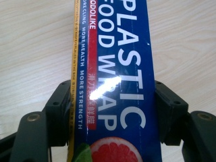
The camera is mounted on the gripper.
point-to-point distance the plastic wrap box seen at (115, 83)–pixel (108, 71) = 0.8 cm
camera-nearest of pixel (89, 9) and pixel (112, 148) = pixel (112, 148)
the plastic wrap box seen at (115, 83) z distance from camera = 8.7 cm
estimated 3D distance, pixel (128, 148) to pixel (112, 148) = 0.9 cm
